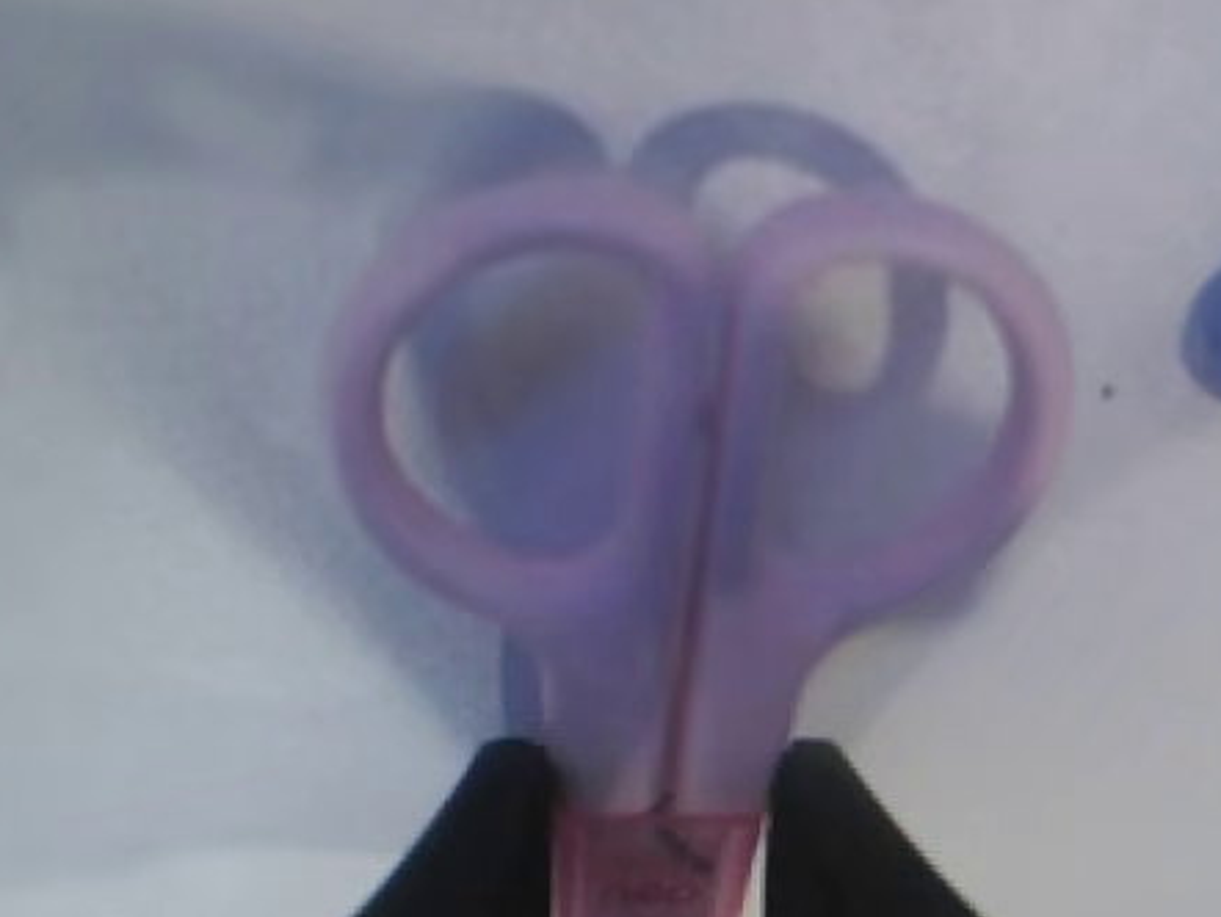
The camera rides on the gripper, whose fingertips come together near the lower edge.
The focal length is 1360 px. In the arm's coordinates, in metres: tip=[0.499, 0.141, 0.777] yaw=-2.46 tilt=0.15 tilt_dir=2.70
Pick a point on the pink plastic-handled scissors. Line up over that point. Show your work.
Pink plastic-handled scissors: at (672, 633)
Going straight down, the gripper lands at: (659, 838)
Gap right in the picture ≈ 0.001 m
Gap up in the picture ≈ 0.019 m
Picture right, in the arm's axes = (cos(yaw), sin(yaw)) = (cos(-2.46), sin(-2.46)) = (-0.777, -0.630)
Picture up, in the arm's axes = (-sin(yaw), cos(yaw)) = (0.630, -0.777)
Move = gap right × picture right + gap up × picture up = 0.001 × (-0.777, -0.630) + 0.019 × (0.630, -0.777) = (0.011, -0.015) m
Target = tip + move = (0.499, 0.141) + (0.011, -0.015) = (0.510, 0.126) m
Distance to move = √(0.011² + (-0.015)²) = 0.019 m
Lined up to begin with (within 0.02 m)? 0.019 < 0.02, so yes
